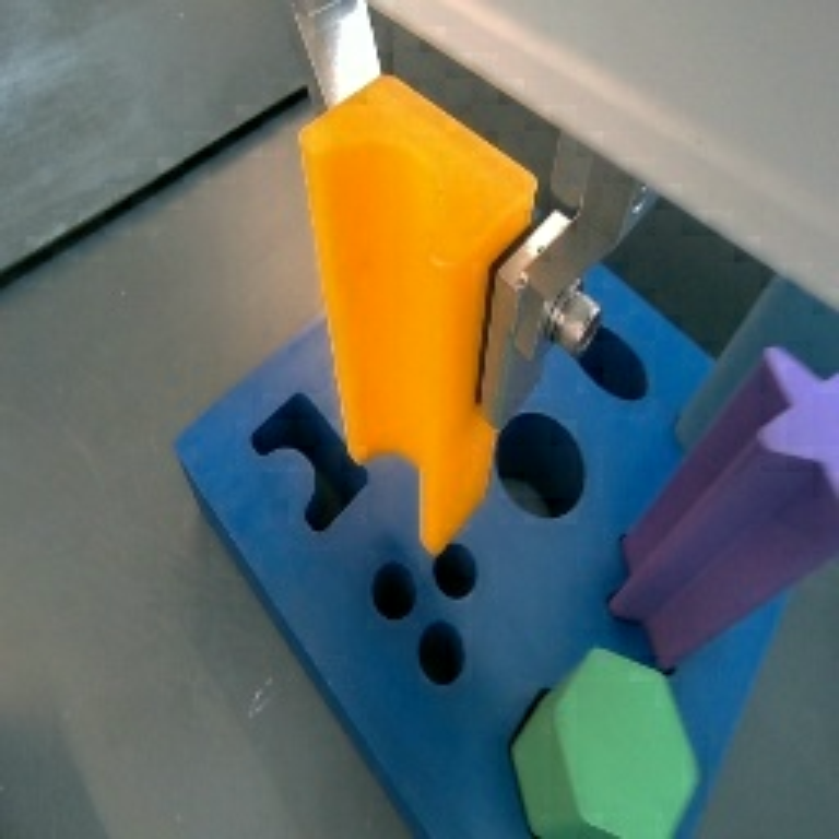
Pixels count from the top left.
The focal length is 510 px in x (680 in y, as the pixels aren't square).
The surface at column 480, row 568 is 5cm above the table.
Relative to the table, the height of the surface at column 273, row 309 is 0cm.
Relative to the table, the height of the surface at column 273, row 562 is 5cm.
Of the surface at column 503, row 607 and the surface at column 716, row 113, the surface at column 503, row 607 is lower.
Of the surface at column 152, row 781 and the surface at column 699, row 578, the surface at column 152, row 781 is lower.
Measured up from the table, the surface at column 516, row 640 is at 5cm.
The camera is 25cm above the table.
